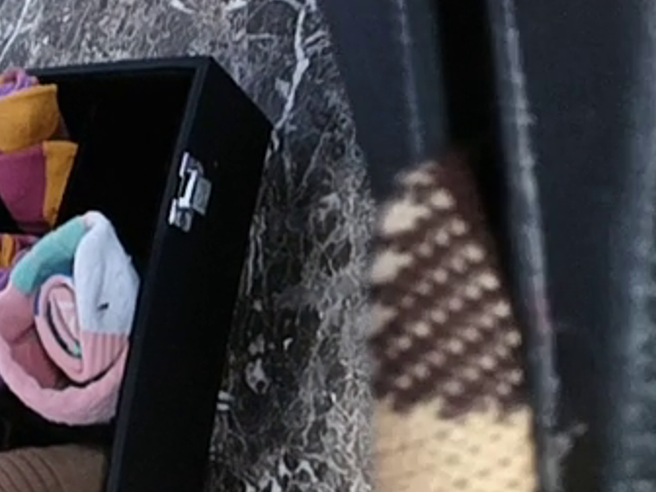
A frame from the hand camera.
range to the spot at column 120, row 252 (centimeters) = 27.0
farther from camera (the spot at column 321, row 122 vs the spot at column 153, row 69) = spot at column 321, row 122
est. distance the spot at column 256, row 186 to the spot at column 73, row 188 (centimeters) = 9.6
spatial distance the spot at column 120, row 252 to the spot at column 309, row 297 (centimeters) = 9.7
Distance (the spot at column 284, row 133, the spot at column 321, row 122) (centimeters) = 2.1
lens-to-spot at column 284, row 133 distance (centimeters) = 35.5
